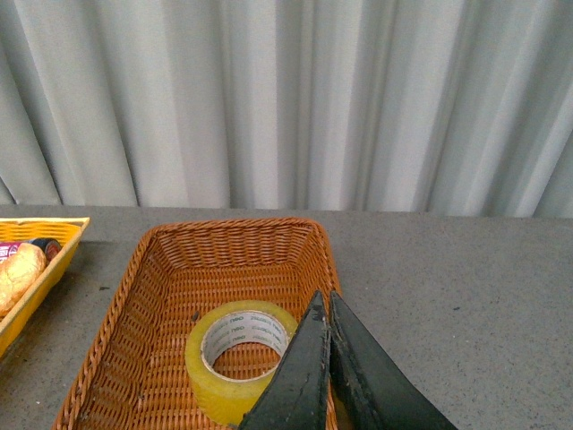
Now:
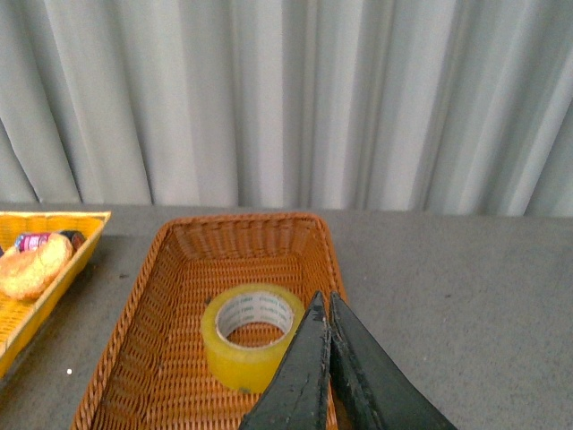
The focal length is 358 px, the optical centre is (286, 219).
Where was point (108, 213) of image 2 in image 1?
[87, 218]
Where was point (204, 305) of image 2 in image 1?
[191, 321]
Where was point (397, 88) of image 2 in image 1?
[401, 81]
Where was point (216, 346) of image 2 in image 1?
[201, 377]
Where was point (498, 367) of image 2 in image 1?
[515, 392]
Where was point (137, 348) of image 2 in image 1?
[113, 378]
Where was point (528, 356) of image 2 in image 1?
[548, 379]
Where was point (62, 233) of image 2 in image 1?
[34, 242]
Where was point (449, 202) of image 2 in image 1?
[455, 203]
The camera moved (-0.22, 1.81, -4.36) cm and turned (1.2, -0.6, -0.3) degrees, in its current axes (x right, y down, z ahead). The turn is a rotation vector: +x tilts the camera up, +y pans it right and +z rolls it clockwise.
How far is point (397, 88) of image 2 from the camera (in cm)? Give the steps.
In image 1: (401, 81)
Lens distortion: small
Without the rotation = (401, 81) rotated by (-1.2, 0.6, 0.3) degrees = (405, 90)
Shift in x = 405 - 397 = 8 px, too small to triangulate
Depth ≈ 60.5 cm
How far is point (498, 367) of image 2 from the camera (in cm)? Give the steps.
In image 1: (515, 392)
Lens distortion: small
Without the rotation = (515, 392) rotated by (-1.2, 0.6, 0.3) degrees = (522, 404)
Shift in y = 404 - 367 = 37 px
Pixels from centre = 404 - 219 = 185 px
Depth = (focal length * move down - pixels from centre * move ahead) / shift = (358 * 1.81 - 185 * (-4.36)) / 37 = (647.98 - (-806.6)) / 37 = 1454.58 / 37 = 39.3 cm
